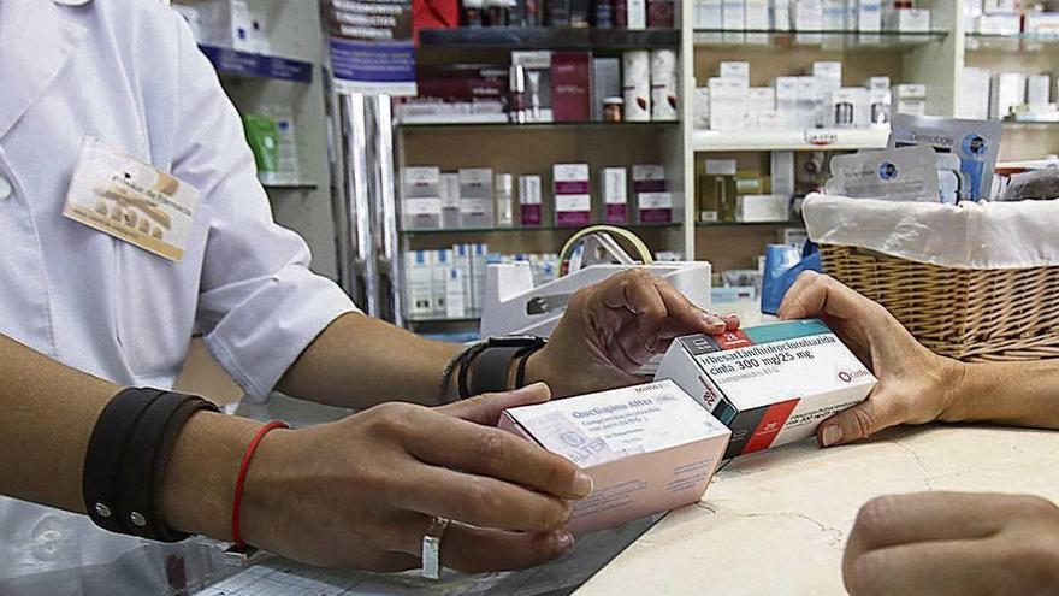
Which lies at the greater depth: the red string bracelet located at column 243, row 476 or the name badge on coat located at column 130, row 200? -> name badge on coat
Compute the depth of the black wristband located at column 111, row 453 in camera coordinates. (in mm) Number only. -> 580
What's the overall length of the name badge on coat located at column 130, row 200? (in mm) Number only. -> 87
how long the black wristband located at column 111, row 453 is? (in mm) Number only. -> 62
